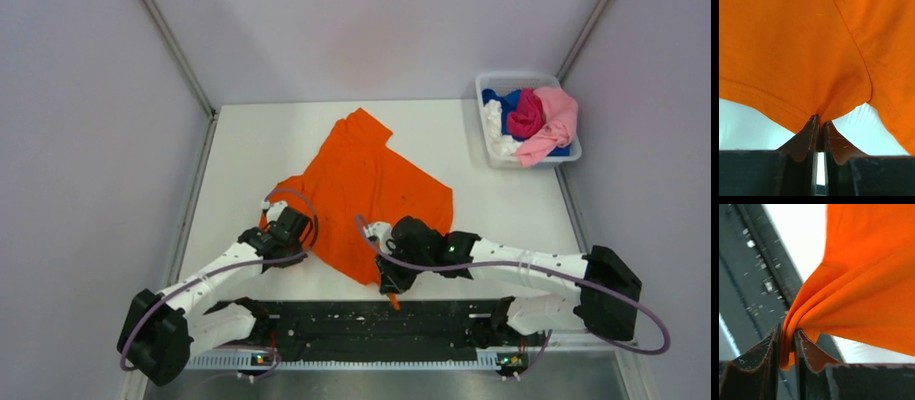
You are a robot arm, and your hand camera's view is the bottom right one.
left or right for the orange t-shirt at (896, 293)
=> right
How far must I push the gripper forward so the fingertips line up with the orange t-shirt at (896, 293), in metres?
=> 0.039m
